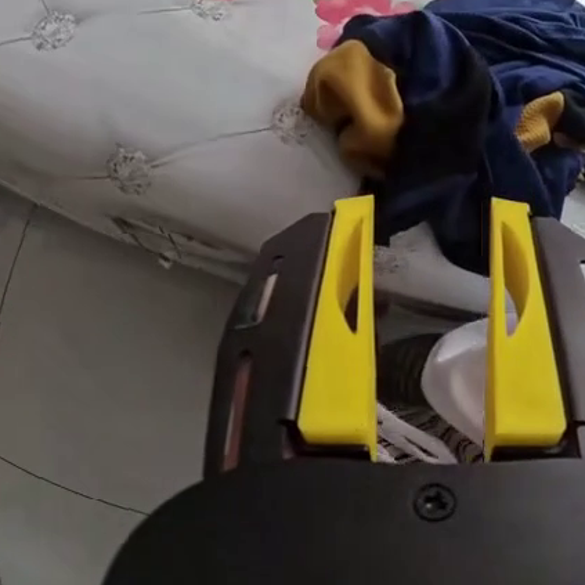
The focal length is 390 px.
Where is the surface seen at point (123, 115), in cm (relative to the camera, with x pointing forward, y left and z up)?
(24.7, 12.3, 10.9)

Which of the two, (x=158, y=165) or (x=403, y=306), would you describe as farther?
(x=403, y=306)

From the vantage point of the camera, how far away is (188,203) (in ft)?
0.891

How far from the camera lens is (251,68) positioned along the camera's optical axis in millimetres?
264

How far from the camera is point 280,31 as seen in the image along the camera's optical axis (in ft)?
0.899

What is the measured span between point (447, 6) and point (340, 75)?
193 mm

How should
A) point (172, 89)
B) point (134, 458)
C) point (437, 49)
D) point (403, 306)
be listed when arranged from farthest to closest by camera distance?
1. point (134, 458)
2. point (403, 306)
3. point (172, 89)
4. point (437, 49)

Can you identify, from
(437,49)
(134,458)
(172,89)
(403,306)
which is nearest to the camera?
(437,49)

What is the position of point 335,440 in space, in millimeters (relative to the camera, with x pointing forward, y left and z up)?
(71, -6, -27)

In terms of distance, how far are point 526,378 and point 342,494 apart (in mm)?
40

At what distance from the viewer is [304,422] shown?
0.073 meters

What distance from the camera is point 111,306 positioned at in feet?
3.337

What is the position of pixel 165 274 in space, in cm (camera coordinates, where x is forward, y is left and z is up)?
(104.9, 33.9, 3.6)

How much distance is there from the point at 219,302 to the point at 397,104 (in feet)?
2.951

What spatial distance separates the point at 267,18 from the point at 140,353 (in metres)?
0.917

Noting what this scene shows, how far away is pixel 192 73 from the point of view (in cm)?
25.3

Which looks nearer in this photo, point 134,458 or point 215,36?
point 215,36

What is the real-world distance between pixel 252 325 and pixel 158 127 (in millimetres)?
214

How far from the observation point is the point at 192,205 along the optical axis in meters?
0.272

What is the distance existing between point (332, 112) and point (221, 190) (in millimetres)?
94

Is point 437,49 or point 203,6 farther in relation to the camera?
point 203,6

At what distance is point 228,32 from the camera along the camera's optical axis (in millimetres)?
262

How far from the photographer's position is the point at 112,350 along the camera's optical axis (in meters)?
1.008
